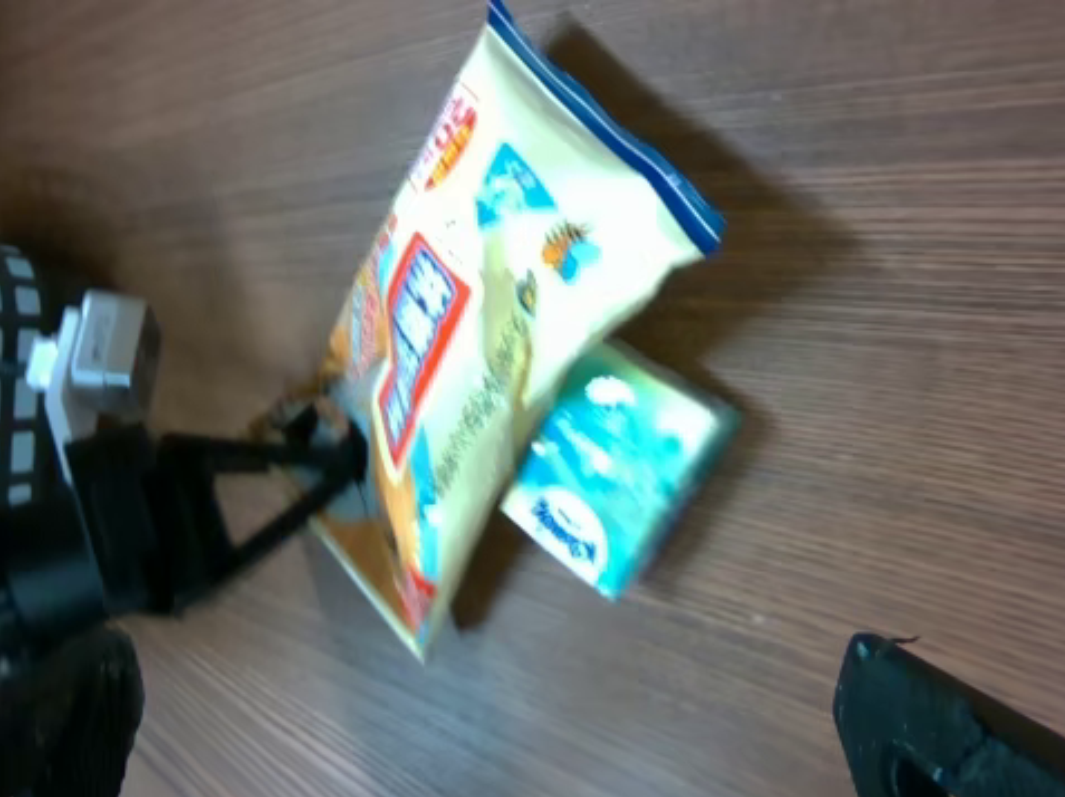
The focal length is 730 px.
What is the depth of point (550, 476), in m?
0.252
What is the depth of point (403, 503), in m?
0.291
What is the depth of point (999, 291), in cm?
19.6
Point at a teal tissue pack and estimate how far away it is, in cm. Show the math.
Position in the image: (632, 436)
Endpoints: (551, 553), (670, 375)
Span in pixels = sqrt((670 - 551)^2 + (553 - 375)^2) = 214 px
Real span ≈ 7.4 cm
Distance = focal length * real span / span in pixels = 730 * 7.4 / 214 = 25.2 cm
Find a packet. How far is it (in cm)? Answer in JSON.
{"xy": [548, 219], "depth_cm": 22.9}
